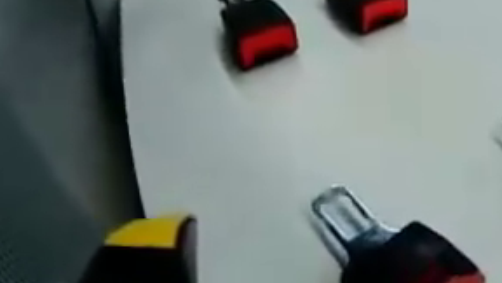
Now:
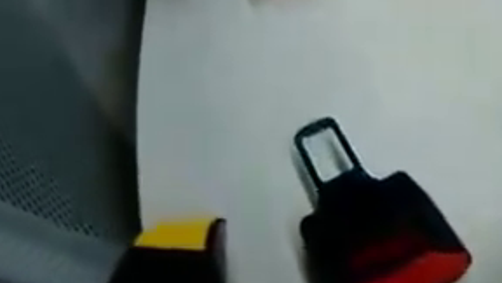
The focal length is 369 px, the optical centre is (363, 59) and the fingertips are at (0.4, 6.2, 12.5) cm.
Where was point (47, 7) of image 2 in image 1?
[10, 82]
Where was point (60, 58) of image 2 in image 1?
[27, 135]
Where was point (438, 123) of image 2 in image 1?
[428, 177]
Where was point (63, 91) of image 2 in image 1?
[36, 170]
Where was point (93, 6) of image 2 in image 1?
[53, 80]
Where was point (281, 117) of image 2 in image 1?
[288, 186]
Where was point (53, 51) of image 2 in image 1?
[20, 128]
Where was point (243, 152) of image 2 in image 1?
[263, 222]
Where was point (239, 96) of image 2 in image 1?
[245, 172]
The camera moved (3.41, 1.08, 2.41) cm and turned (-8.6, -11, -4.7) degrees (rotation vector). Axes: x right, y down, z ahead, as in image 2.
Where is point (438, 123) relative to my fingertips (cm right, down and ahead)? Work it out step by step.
In image 1: (428, 177)
Lens distortion: small
Corrected for the turn = (428, 177) rotated by (8.6, 11, 4.7) degrees = (493, 130)
Parallax in x = 493 - 438 = 55 px
Pixels from centre = 493 - 363 = 130 px
Depth = (focal length * move right - pixels from centre * move ahead) / parallax = (369 * 3.41 - 130 * 2.41) / 55 = (1258.29 - 313.3) / 55 = 944.99 / 55 = 17.2 cm
Right of the camera = (x - centre x) * depth / focal length = (438 - 363) * 17.2 / 369 = 3.5 cm
Down from the camera = (y - centre y) * depth / focal length = (123 - 59) * 17.2 / 369 = 3.0 cm
From the fingertips = (right, down, depth) - fingertips = (3.5, 3.0, 17.2) - (0.4, 6.2, 12.5) = (3.1, -3.2, 4.7) cm
Would closing now pinch that exact spot? no
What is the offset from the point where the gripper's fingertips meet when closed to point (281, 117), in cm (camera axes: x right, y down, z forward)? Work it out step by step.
In image 1: (288, 186)
Lens distortion: small
Corrected for the turn = (288, 186) rotated by (8.6, 11, 4.7) degrees = (354, 121)
Parallax in x = 354 - 281 = 73 px
Pixels from centre = 354 - 363 = -9 px
Depth = (focal length * move right - pixels from centre * move ahead) / parallax = (369 * 3.41 - (-9) * 2.41) / 73 = (1258.29 - (-21.69)) / 73 = 1279.98 / 73 = 17.5 cm
Right of the camera = (x - centre x) * depth / focal length = (281 - 363) * 17.5 / 369 = -3.9 cm
Down from the camera = (y - centre y) * depth / focal length = (117 - 59) * 17.5 / 369 = 2.8 cm
From the fingertips = (right, down, depth) - fingertips = (-3.9, 2.8, 17.5) - (0.4, 6.2, 12.5) = (-4.3, -3.4, 5.0) cm
Would closing now pinch that exact spot? no
